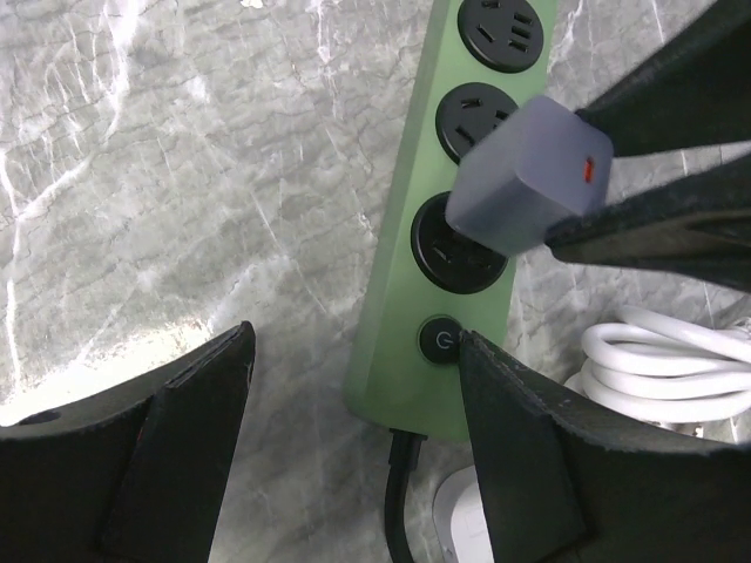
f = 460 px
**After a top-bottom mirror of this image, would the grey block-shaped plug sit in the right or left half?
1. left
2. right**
2.

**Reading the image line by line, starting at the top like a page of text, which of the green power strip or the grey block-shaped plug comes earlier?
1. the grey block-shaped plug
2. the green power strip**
1.

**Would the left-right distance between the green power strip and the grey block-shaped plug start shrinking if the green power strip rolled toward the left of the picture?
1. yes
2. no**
2.

